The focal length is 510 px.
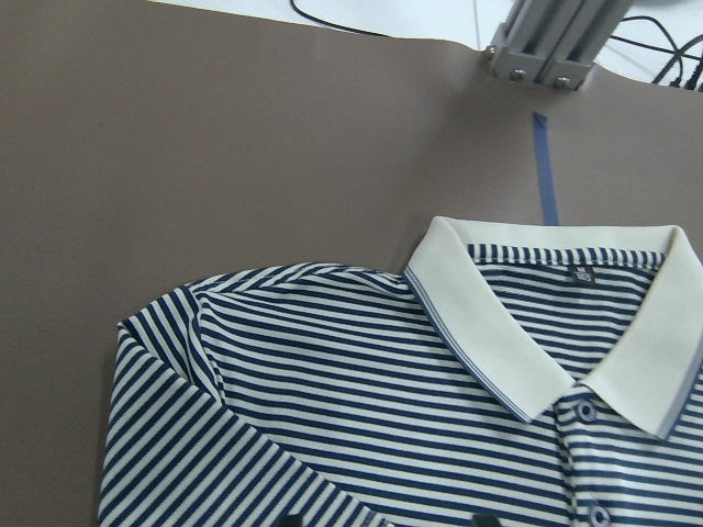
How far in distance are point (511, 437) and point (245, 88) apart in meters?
0.260

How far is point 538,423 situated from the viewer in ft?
0.830

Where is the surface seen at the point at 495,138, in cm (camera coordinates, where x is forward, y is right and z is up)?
(34.3, 9.7, 8.6)

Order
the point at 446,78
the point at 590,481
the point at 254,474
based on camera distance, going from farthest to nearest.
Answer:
1. the point at 446,78
2. the point at 590,481
3. the point at 254,474

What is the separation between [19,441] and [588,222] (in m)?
0.328

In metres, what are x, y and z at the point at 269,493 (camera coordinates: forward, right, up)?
(0.216, -0.035, -0.096)

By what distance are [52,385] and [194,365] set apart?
63 mm

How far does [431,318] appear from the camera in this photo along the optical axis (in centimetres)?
26.8

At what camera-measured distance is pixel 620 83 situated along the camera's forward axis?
38.9 centimetres

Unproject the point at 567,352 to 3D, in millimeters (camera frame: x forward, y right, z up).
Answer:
(277, 117, -47)

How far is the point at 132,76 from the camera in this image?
1.053 feet

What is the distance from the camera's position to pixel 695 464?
0.257 meters

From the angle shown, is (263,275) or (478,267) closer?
(263,275)

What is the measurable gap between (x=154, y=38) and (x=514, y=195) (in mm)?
258

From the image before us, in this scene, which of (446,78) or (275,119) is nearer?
(275,119)

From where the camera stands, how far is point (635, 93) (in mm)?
387

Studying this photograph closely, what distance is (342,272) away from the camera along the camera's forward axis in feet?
0.899

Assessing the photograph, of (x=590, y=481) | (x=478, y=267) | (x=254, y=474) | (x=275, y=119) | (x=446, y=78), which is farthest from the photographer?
(x=446, y=78)

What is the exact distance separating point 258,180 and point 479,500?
0.670ft

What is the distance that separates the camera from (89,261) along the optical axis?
260 mm

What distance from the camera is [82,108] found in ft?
0.998

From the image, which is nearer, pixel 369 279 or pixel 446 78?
pixel 369 279

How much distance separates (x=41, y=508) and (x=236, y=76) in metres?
0.262
